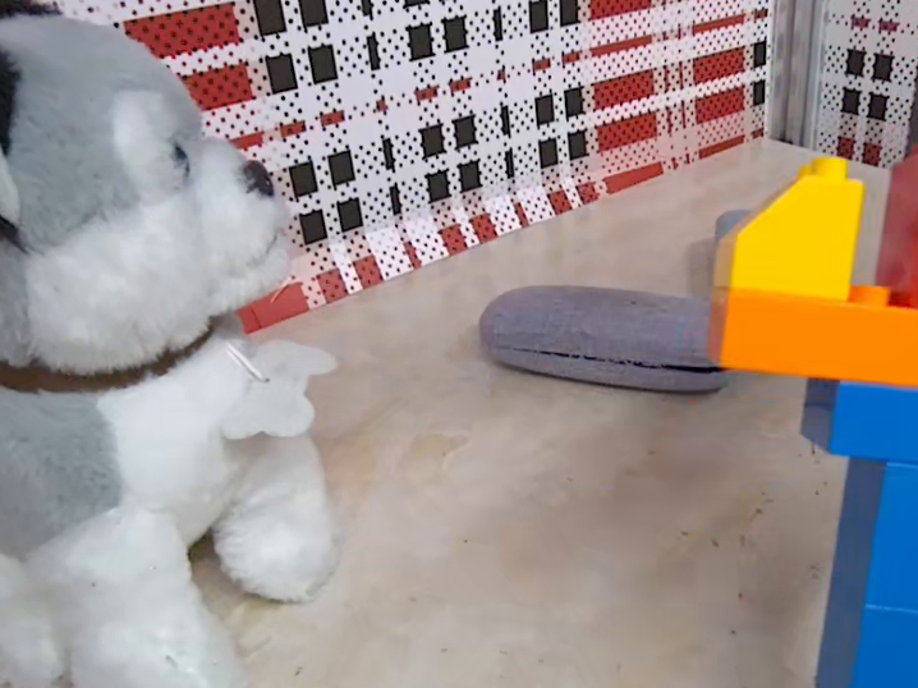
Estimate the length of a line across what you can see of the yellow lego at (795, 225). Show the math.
Real size ≈ 2.9 cm
Edge pixels: (748, 220), (858, 232)
Size in the image = √((858 - 748)² + (232 - 220)²) = 111 px
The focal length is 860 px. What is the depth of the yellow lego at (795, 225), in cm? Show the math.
Depth = focal length · real size / size in the image = 860 · 2.9 / 111 = 22.5 cm
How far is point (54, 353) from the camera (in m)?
0.274
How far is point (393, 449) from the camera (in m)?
0.464
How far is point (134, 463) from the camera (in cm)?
30.1
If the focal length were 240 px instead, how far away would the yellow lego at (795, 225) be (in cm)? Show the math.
Depth = focal length · real size / size in the image = 240 · 2.9 / 111 = 6.3 cm
